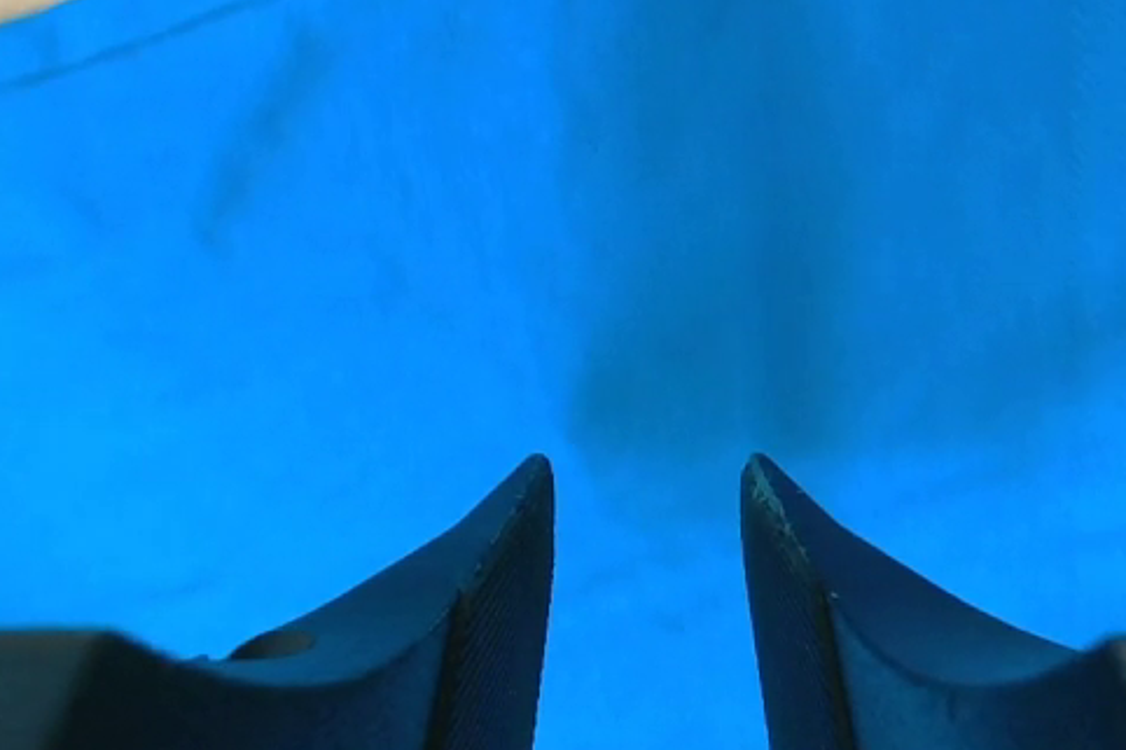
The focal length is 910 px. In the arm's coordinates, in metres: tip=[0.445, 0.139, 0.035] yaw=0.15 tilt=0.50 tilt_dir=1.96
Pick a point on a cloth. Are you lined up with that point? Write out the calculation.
Cloth: at (652, 148)
Where the gripper would land: (658, 453)
Offset right in the image ≈ -0.001 m
Offset up in the image ≈ 0.054 m
Image right, in the arm's axes = (cos(yaw), sin(yaw)) = (cos(0.15), sin(0.15)) = (0.989, 0.149)
Image up, in the arm's axes = (-sin(yaw), cos(yaw)) = (-0.149, 0.989)
Move = offset right · image right + offset up · image up = -0.001 · (0.989, 0.149) + 0.054 · (-0.149, 0.989) = (-0.009, 0.053) m
New position = tip + move = (0.445, 0.139) + (-0.009, 0.053) = (0.436, 0.192) m
Distance to move = √((-0.009)² + 0.053²) = 0.054 m
Lined up (within 0.02 m)? 0.054 ≥ 0.02, so no
